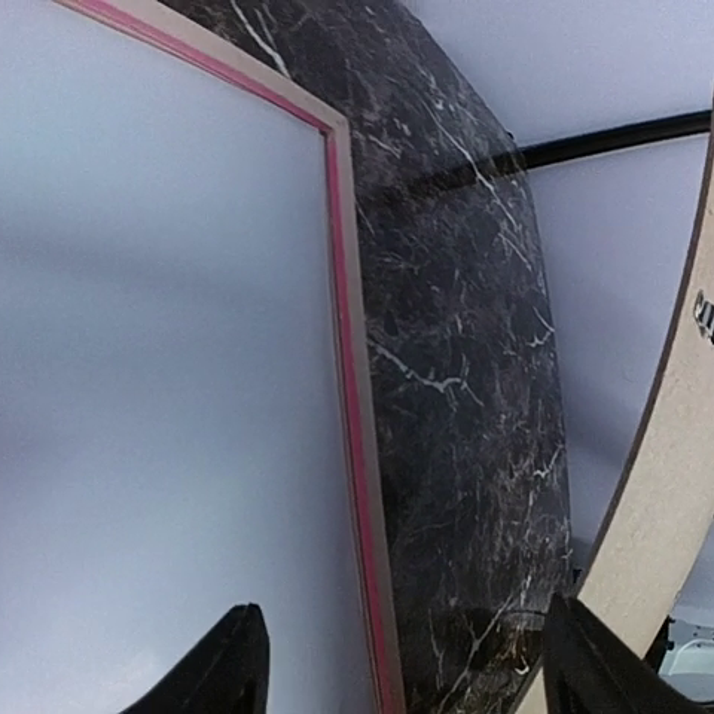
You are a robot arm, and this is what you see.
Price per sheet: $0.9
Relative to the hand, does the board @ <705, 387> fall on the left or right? right
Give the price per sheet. The price per sheet is $0.9.
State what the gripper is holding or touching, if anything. Nothing that can be clearly seen
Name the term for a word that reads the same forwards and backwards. Such a word is called a palindrome.
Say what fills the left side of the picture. It is a smooth, whitish panel with a pink and beige border.
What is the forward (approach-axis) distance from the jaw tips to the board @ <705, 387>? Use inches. 2.8
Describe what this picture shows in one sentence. A wrist-camera view looks down past two dark gripper fingers at a dark marbled surface with pale veins, a whitish panel with a pink and beige edge on the left, and a beige strip on the right.
